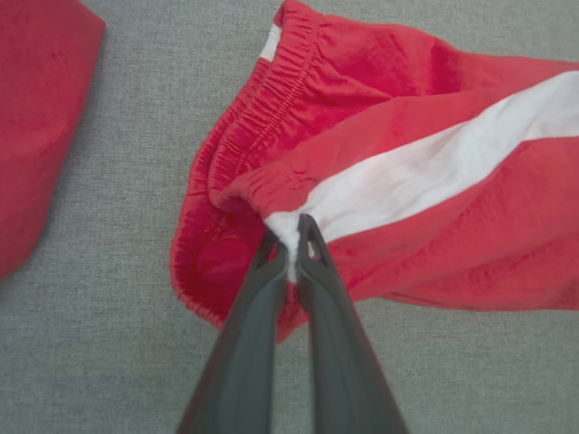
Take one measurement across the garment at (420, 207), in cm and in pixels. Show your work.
Actual size ≈ 15.0 cm
Edge pixels: (420, 31), (420, 304)
Size in pixels = 304 - 31 = 273 px
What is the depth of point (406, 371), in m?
0.157
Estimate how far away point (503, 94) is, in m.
0.141
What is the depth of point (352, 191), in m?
0.122
